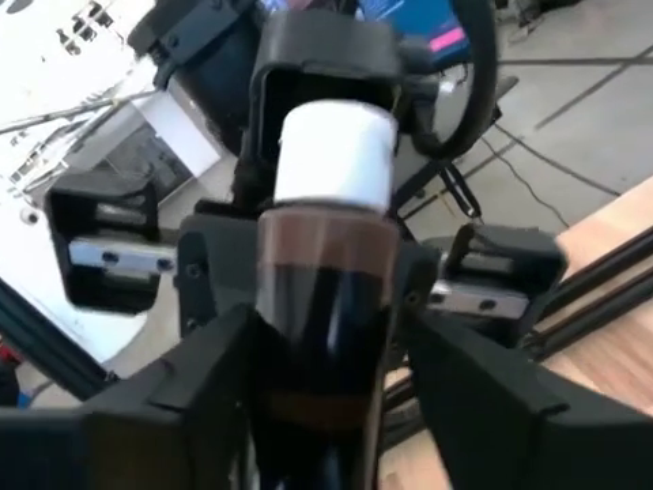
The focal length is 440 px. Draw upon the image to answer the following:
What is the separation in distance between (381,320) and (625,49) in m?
3.479

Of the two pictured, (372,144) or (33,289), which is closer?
(372,144)

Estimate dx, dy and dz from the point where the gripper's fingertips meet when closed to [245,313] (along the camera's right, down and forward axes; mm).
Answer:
(-19, -4, -12)

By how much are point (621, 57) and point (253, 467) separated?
11.265 ft

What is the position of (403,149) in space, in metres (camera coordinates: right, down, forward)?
(0.157, -0.200, 0.937)

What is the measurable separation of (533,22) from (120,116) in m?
3.996

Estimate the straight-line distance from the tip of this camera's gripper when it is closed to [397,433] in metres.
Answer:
0.504

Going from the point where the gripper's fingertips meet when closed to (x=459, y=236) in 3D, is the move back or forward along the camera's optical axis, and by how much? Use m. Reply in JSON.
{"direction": "forward", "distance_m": 0.061}

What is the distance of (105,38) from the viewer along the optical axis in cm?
377.9

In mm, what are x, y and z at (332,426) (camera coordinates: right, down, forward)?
(1, 38, 94)

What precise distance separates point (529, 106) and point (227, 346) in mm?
3370

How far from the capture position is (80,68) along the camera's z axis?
3694 millimetres

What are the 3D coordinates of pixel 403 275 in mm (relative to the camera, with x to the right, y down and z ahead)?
(24, 10, 146)

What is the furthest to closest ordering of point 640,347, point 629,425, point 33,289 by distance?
point 33,289
point 640,347
point 629,425

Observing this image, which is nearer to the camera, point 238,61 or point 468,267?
point 468,267

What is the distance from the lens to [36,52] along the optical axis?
3466 millimetres

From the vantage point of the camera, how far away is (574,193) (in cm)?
207.9

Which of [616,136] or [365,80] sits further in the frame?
[616,136]

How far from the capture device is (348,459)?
9.6 cm

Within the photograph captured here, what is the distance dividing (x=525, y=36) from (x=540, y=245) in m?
4.696

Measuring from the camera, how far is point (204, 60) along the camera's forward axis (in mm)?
192

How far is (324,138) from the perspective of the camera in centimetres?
9.7

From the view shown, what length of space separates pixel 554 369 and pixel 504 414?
0.524 meters

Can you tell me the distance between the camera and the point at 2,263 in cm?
349.3

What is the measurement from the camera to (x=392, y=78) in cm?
13.2

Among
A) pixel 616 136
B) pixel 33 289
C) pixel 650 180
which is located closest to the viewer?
pixel 650 180

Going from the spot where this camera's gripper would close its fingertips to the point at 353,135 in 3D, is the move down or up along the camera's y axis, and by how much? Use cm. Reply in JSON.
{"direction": "up", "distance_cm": 4.3}
